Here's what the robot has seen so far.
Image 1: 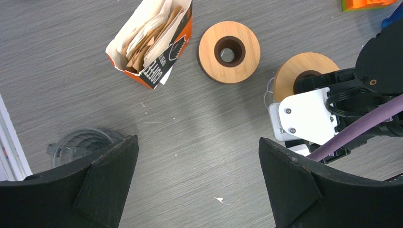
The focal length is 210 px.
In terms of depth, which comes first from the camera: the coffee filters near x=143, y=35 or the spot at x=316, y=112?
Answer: I'd say the spot at x=316, y=112.
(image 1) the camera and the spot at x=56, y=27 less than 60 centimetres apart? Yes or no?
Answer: yes
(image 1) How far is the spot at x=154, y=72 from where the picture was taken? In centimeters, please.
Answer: It's roughly 34.2 centimetres from the lens.
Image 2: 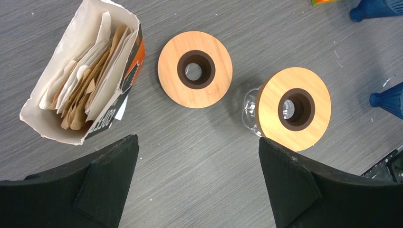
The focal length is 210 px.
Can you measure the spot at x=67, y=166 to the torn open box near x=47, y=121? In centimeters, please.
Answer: It comes to 14.4 centimetres.
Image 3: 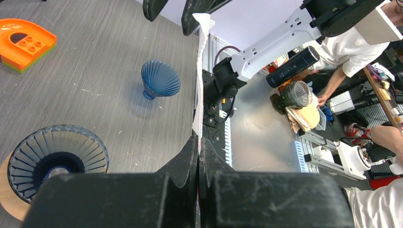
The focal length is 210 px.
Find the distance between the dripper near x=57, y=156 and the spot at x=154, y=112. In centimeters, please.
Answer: Around 25.3 centimetres, point to point.
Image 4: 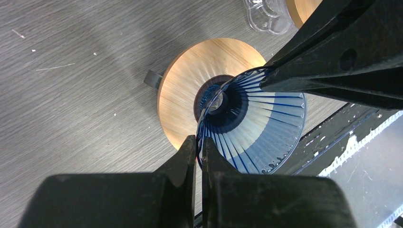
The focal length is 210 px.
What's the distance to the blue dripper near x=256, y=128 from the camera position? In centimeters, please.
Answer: Somewhere near 18.0 centimetres.
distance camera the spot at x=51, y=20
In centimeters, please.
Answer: Its depth is about 20.5 centimetres.
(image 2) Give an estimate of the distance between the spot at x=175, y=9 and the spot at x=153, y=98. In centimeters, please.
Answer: I'd say 14.9 centimetres.
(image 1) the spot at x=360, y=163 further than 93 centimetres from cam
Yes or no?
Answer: no
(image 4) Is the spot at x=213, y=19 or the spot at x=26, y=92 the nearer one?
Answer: The spot at x=26, y=92.
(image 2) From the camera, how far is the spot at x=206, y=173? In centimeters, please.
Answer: Around 36.4 centimetres.
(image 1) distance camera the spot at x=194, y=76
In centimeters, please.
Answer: About 41.4 centimetres.
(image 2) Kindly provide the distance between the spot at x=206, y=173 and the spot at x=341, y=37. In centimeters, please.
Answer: Looks like 38.7 centimetres.
